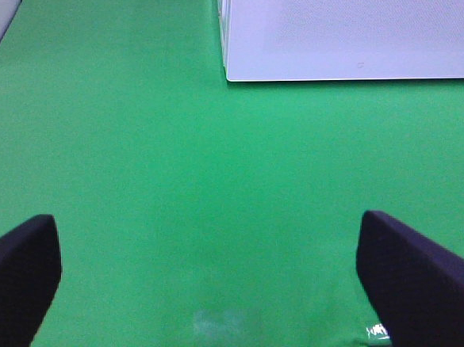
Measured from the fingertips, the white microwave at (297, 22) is 416 millimetres away.
